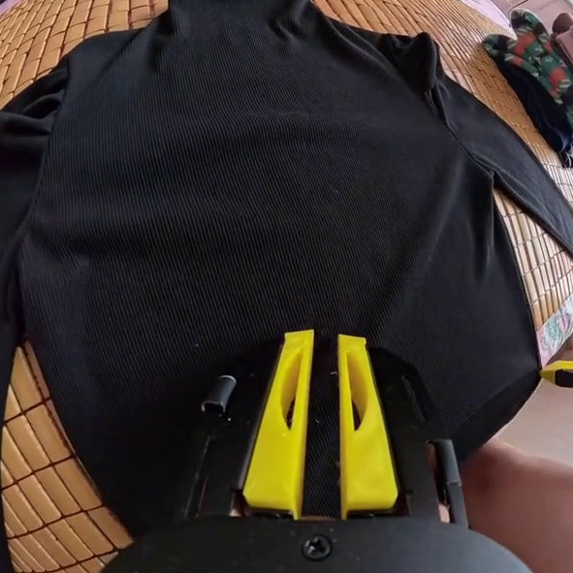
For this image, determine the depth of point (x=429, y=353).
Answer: 23.5 centimeters
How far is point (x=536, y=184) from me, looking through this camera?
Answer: 35.7 centimeters
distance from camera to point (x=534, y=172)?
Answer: 36.3 centimeters
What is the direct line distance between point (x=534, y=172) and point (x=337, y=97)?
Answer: 42.4 centimeters
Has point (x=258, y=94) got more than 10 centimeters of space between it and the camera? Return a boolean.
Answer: true
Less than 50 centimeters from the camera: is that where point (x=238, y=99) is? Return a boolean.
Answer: true
